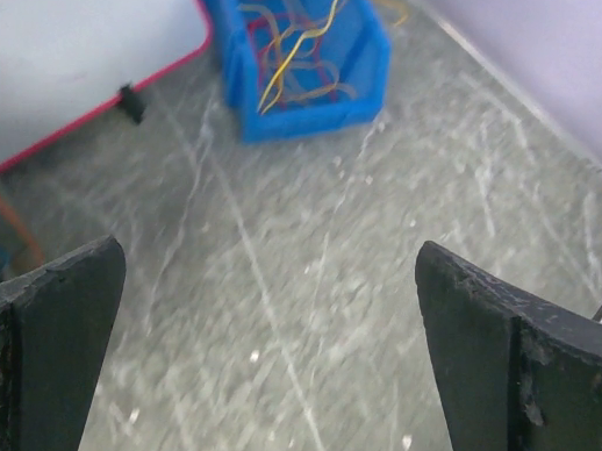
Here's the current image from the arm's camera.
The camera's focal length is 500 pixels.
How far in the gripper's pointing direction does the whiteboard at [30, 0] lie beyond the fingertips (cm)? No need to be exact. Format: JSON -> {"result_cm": 32}
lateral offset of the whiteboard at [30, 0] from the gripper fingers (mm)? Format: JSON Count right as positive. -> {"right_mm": -223}
